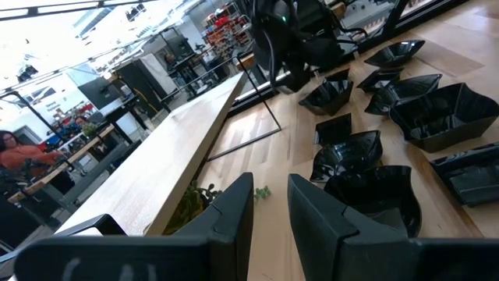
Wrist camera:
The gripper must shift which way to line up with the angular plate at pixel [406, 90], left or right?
To line up with the angular plate at pixel [406, 90], the gripper must shift right.

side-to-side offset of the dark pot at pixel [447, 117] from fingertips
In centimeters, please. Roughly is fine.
I need to move sideways to line up with the dark pot at pixel [447, 117], and the move is 25 centimeters right.

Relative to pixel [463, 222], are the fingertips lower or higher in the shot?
The fingertips are higher in the shot.

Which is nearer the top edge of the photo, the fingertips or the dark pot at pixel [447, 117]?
The dark pot at pixel [447, 117] is closer to the top edge than the fingertips.

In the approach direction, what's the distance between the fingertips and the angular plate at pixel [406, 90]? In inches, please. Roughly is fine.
The remaining forward travel before the fingers are even with the angular plate at pixel [406, 90] is 12 inches.

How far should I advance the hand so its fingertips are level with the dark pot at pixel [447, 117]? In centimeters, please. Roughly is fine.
In the pointing direction, the distance still to close between the jaws and the dark pot at pixel [447, 117] is 22 centimeters.

